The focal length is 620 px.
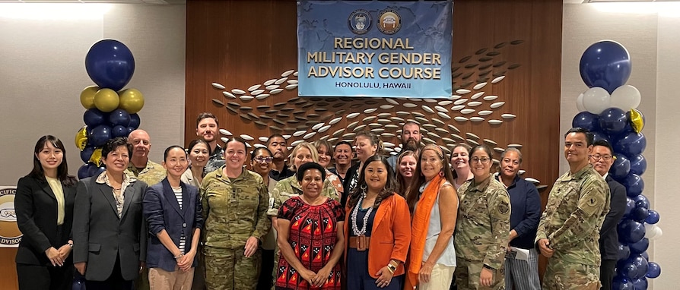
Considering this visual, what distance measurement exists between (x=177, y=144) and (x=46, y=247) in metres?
2.58

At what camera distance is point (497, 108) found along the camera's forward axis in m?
6.43

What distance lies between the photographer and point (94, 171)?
5371mm

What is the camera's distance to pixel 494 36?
642cm

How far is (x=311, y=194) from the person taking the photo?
159 inches

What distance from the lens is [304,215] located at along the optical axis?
4020 millimetres

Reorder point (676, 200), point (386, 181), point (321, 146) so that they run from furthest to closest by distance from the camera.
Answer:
point (676, 200), point (321, 146), point (386, 181)

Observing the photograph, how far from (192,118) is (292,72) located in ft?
3.81

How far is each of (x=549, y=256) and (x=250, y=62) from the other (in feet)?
12.1

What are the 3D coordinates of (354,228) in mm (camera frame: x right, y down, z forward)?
(95, 538, 3977)

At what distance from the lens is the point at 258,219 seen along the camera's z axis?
4559 millimetres

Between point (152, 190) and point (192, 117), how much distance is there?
245cm

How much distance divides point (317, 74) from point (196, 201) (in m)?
2.52

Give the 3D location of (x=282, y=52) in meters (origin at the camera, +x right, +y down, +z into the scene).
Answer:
(-0.60, -0.98, 6.52)

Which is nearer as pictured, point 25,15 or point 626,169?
point 626,169

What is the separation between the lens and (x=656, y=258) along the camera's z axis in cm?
638

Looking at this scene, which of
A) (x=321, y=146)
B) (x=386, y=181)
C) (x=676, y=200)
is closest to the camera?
(x=386, y=181)

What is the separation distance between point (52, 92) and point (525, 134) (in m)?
5.05

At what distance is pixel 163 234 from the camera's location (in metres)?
4.12

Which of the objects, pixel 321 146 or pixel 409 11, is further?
pixel 409 11

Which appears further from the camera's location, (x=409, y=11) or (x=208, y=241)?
(x=409, y=11)

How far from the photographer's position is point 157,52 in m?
6.65

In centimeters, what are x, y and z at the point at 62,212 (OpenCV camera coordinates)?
(-190, 47, 425)
